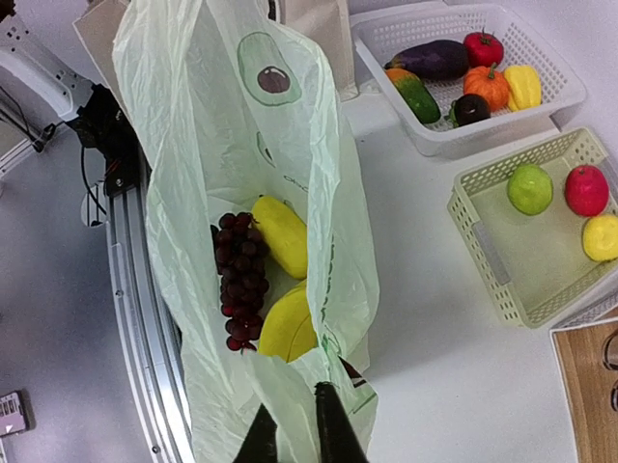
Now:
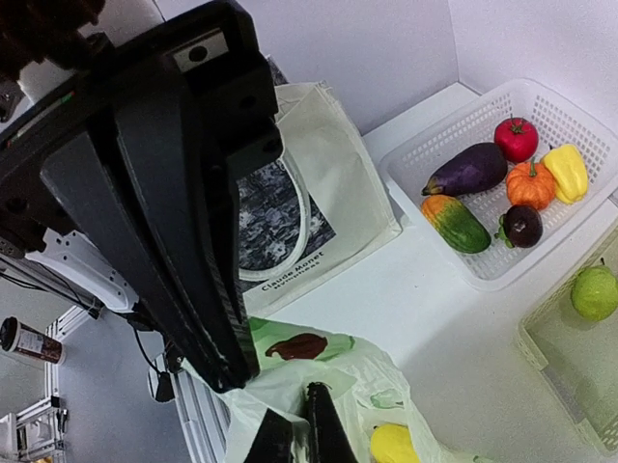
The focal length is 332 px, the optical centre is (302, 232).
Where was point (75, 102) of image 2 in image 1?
moved
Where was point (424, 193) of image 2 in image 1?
[387, 67]
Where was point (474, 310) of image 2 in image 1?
[414, 172]
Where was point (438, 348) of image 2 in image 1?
[375, 197]
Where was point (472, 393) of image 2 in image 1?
[401, 245]
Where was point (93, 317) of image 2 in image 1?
[36, 151]
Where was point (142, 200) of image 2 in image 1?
out of view
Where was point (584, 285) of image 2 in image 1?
[521, 173]
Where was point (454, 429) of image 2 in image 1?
[379, 276]
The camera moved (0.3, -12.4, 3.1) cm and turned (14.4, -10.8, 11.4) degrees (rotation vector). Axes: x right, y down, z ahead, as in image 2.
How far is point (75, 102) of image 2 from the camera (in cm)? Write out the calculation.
In image 1: it moved, so can't triangulate
Estimated depth ≈ 7.4 cm
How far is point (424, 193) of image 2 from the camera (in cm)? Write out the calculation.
In image 1: (387, 67)
Lens distortion: too large to triangulate
Estimated depth ≈ 50.5 cm
